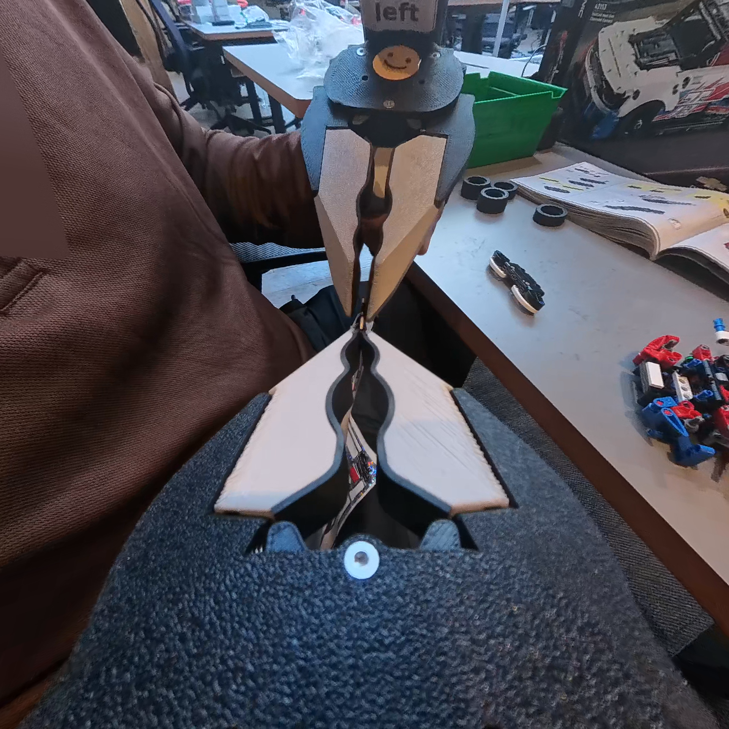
Work out how far the spot at (424, 421) is from the spot at (444, 201). (Unit: cm) Leave out the unit.
11.9
How far is the spot at (6, 478) from where the picture was taken, in cm? Leave out the unit.
11.5
Identify the one closer to the camera: the spot at (444, 201) or the spot at (691, 9).
spot at (444, 201)
